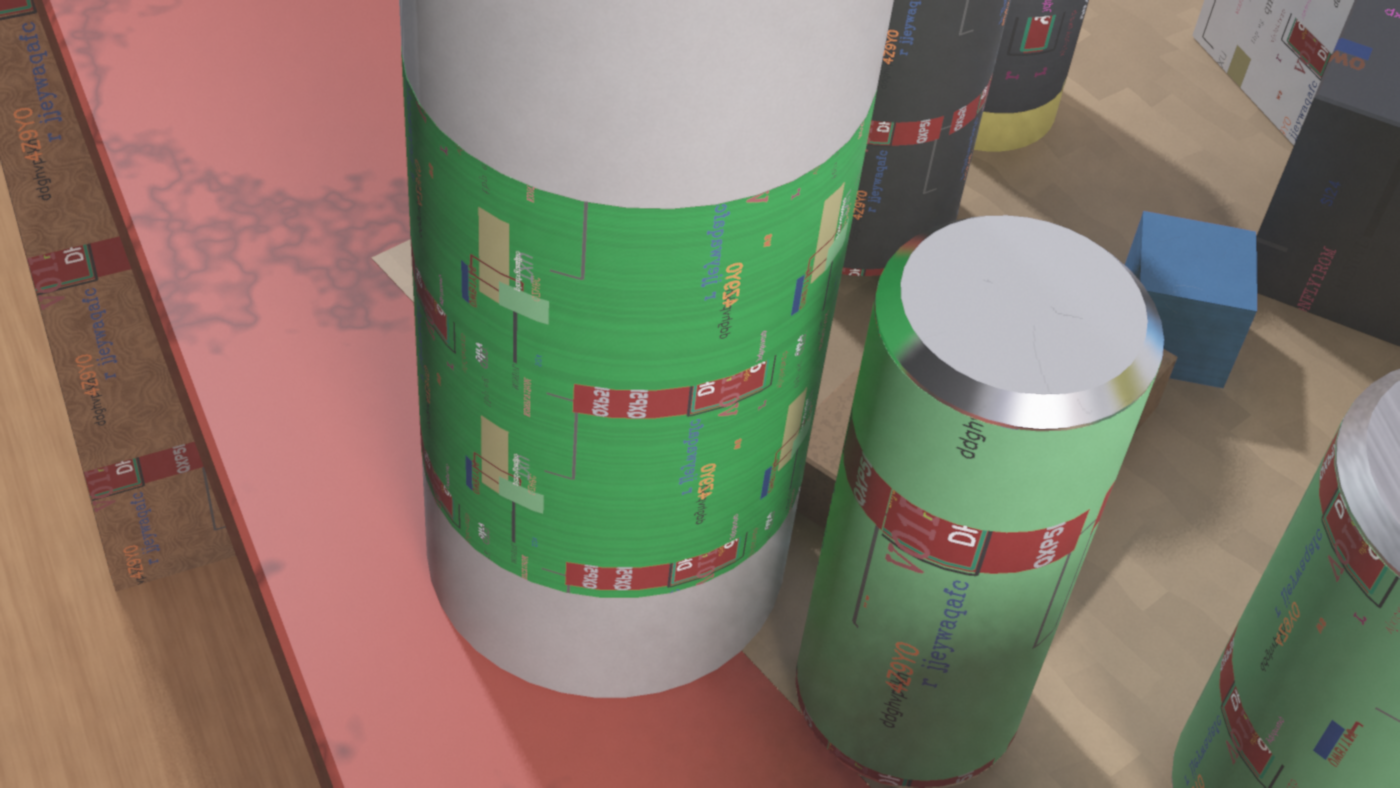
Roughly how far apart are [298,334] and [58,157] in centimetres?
70.7

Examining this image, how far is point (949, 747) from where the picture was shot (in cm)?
41.1

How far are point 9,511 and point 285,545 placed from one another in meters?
1.134

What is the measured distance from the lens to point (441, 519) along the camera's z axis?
0.423 meters

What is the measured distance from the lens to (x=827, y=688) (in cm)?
41.5

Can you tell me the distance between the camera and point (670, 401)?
361mm

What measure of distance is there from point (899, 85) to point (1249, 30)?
0.563ft

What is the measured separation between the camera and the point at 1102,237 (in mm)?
554

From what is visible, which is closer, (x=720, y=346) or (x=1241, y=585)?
(x=720, y=346)

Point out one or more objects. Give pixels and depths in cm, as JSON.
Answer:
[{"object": "can", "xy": [969, 491], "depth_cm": 34.5}]

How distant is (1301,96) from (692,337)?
0.305 metres

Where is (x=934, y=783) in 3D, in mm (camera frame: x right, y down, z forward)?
(52, 87, 423)

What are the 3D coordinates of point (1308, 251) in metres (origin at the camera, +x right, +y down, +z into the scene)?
(0.168, -0.039, 0.525)

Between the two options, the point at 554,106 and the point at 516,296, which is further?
the point at 516,296

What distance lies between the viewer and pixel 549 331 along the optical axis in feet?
1.144

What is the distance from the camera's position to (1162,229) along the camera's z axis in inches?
20.19

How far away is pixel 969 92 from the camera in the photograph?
489 millimetres
